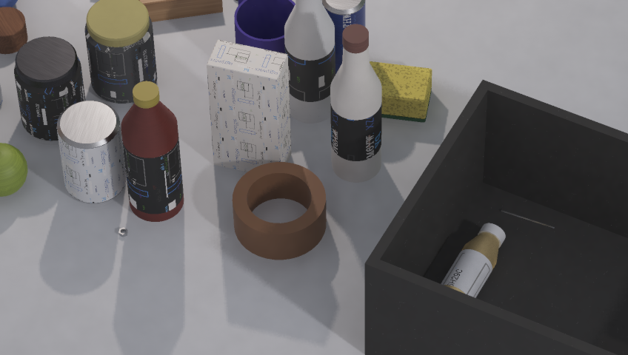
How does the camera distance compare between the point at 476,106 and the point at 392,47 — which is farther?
the point at 392,47

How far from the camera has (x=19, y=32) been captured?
10.711 ft

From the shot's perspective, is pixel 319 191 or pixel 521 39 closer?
pixel 319 191

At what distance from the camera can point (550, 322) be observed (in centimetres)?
300.2

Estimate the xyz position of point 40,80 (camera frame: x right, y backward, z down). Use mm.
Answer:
(-324, -3106, -115)

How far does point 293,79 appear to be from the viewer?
315.1cm

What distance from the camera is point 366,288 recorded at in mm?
2883

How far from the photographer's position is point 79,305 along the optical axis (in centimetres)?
303.1

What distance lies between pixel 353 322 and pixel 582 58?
49.7 centimetres

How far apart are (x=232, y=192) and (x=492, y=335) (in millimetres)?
448

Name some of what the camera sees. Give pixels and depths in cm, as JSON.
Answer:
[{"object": "jar", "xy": [47, 83], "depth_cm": 310.8}, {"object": "bottle", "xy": [152, 156], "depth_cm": 301.5}]

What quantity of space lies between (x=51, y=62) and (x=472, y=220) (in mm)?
534

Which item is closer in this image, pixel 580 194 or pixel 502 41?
pixel 580 194

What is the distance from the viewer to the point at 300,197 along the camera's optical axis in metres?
3.112

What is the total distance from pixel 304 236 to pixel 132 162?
8.55 inches

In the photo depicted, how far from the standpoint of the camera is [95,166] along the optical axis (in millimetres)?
3071

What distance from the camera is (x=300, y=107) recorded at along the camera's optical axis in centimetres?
318.4

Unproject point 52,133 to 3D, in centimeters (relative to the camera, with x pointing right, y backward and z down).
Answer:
(-31.7, -317.3, -5.3)
